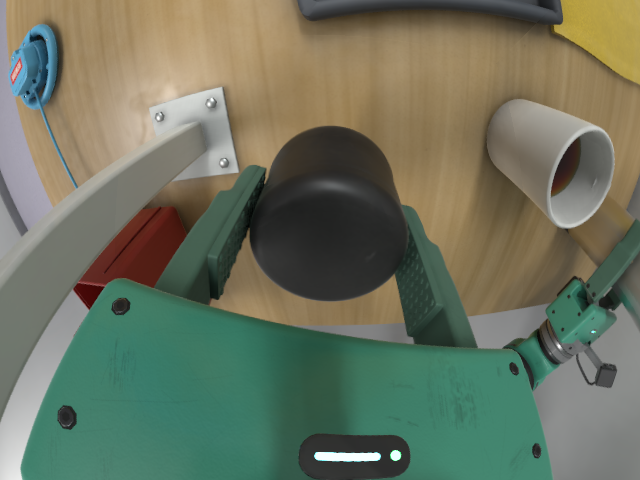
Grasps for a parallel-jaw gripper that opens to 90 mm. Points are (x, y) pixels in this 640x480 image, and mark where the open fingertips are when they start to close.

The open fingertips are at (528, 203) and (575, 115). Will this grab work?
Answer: Yes

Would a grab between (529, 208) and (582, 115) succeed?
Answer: Yes

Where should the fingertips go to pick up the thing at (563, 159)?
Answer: [[534, 211], [580, 112]]

